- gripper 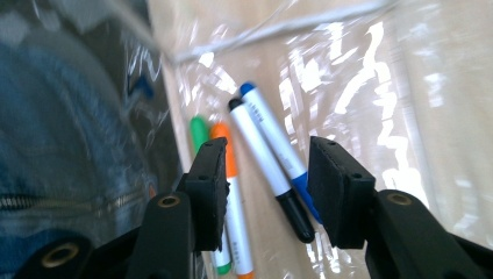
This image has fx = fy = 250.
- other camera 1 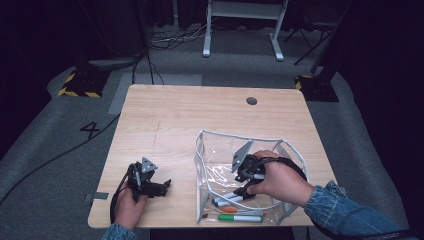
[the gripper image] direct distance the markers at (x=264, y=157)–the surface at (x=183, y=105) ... 87 millimeters.
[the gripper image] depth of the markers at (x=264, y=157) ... 210 millimeters.
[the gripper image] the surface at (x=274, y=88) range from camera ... 225 millimeters.
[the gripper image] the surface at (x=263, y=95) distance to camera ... 225 millimeters.
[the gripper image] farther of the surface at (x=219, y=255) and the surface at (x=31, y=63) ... The surface at (x=31, y=63).
